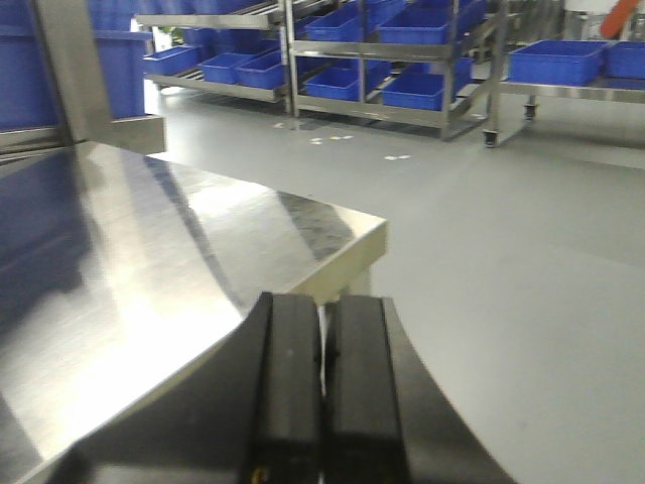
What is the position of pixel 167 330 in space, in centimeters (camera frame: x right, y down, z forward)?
(-9.6, 7.6, 34.2)

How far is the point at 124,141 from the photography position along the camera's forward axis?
0.916m

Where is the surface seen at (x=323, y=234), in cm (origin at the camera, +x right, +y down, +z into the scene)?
(1.3, 1.4, 45.5)

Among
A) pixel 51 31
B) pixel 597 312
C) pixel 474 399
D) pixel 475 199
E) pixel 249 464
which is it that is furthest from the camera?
pixel 475 199

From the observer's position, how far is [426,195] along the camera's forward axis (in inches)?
88.60

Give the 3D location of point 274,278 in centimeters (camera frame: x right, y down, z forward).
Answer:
(-2.7, 4.7, 39.3)

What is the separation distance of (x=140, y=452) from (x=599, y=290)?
1.787 metres

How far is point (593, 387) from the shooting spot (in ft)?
4.051

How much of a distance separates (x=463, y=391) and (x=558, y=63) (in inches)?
73.91

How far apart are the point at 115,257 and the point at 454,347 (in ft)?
3.764

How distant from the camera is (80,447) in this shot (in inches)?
2.63

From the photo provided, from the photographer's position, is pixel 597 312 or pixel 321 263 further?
pixel 597 312

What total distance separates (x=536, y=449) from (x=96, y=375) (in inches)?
42.96

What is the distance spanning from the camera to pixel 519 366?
130.8 centimetres

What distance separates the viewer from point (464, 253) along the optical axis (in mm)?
1797

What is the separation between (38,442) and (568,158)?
2715 millimetres

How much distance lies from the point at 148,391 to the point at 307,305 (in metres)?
0.219

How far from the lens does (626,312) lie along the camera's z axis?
1.477 meters

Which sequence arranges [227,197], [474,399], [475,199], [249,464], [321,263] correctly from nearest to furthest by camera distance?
[249,464], [321,263], [227,197], [474,399], [475,199]

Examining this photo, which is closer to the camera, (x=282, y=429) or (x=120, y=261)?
(x=282, y=429)

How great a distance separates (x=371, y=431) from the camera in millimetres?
75

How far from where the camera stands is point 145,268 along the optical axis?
0.418 m

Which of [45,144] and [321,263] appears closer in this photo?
[321,263]
